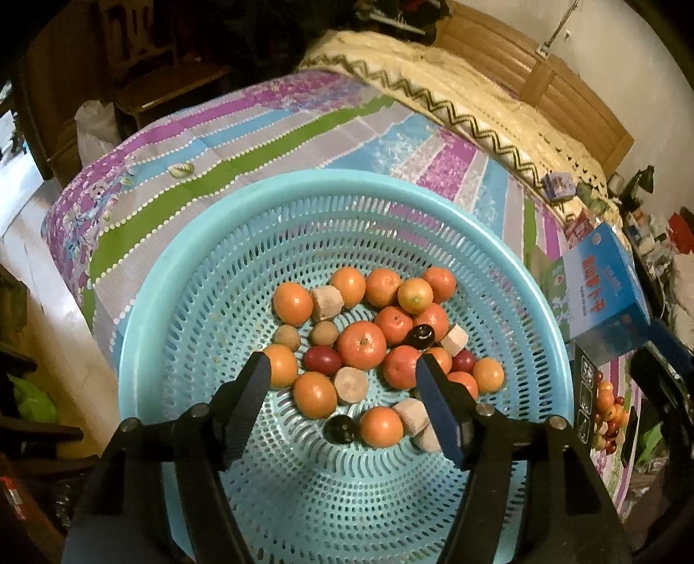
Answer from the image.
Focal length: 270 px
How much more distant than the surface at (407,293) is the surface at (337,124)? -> About 0.190 metres.
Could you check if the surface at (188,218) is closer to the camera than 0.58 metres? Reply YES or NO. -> YES
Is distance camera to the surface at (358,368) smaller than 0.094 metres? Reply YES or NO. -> NO
